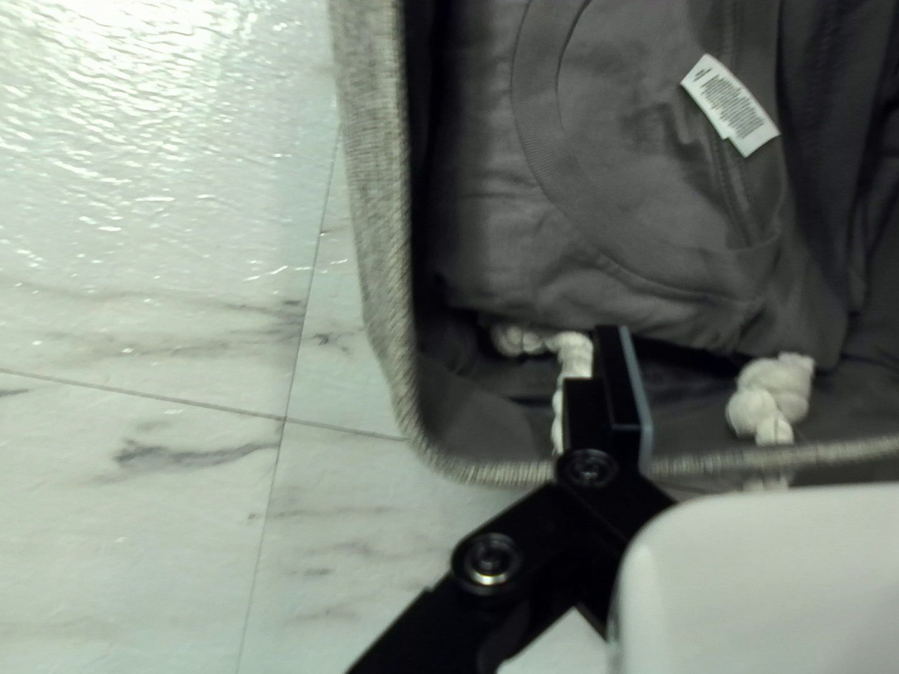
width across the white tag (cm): 2
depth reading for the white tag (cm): 26
